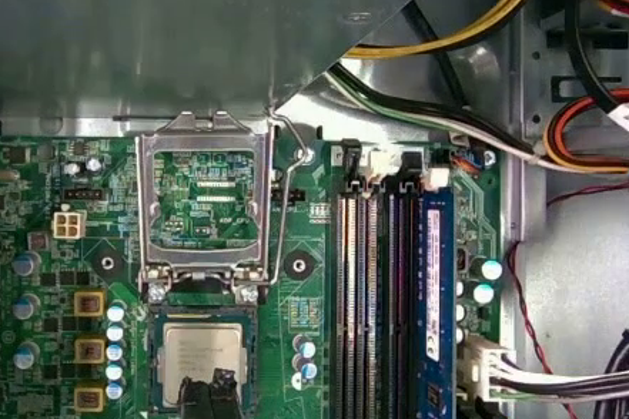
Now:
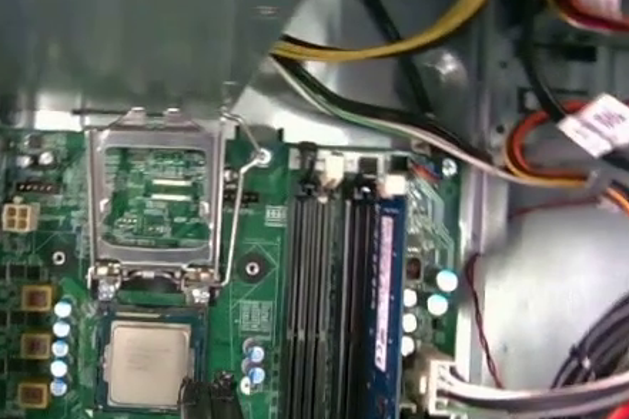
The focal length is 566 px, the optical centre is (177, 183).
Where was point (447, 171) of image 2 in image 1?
[488, 162]
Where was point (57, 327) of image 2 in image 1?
[110, 331]
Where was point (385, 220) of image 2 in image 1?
[431, 213]
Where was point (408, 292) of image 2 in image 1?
[457, 283]
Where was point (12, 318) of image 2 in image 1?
[63, 324]
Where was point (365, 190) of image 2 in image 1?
[409, 184]
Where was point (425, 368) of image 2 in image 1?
[476, 356]
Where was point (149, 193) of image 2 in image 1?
[194, 195]
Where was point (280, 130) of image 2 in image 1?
[319, 128]
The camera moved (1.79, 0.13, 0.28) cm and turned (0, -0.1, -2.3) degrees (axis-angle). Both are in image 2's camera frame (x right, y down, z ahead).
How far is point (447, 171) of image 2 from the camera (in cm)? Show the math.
In image 1: (488, 162)
Lens distortion: small
Corrected for the turn = (488, 162) rotated by (0, 0.1, 2.3) degrees = (490, 175)
Disparity in x = 490 - 447 = 43 px
Pixels from centre = 490 - 177 = 313 px
Depth = (focal length * move right - pixels from centre * move ahead) / disparity = (566 * 1.79 - 313 * 0.28) / 43 = (1013.14 - 87.64) / 43 = 925.5 / 43 = 21.5 cm
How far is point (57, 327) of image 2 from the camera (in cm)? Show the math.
In image 1: (110, 331)
Lens distortion: small
Corrected for the turn = (110, 331) rotated by (0, 0.1, 2.3) degrees = (105, 328)
Disparity in x = 105 - 57 = 48 px
Pixels from centre = 105 - 177 = -72 px
Depth = (focal length * move right - pixels from centre * move ahead) / disparity = (566 * 1.79 - (-72) * 0.28) / 48 = (1013.14 - (-20.16)) / 48 = 1033.3 / 48 = 21.5 cm
